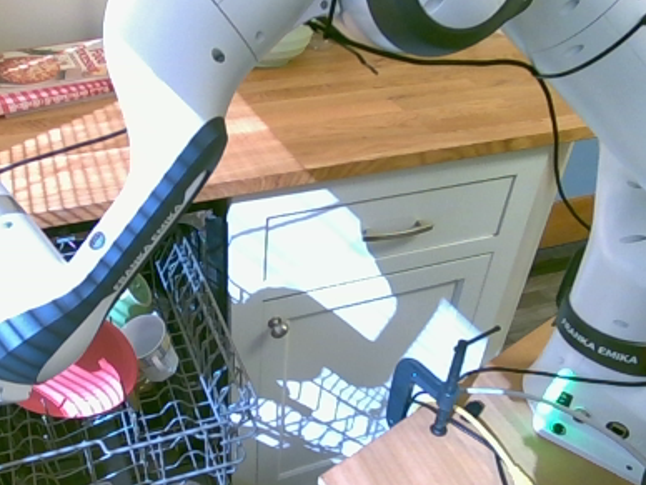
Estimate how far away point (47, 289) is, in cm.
47.4
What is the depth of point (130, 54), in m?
0.424
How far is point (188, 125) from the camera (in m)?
0.435
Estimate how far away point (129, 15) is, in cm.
42.0
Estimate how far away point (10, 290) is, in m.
0.472
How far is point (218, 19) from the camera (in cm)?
41.1
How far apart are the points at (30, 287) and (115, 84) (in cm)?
15.6
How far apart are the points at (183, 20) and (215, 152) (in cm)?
8.7
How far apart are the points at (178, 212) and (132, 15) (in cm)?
13.4
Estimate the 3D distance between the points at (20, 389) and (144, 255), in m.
0.284
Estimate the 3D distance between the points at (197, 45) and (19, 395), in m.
0.419
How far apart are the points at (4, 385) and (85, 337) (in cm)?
19.8
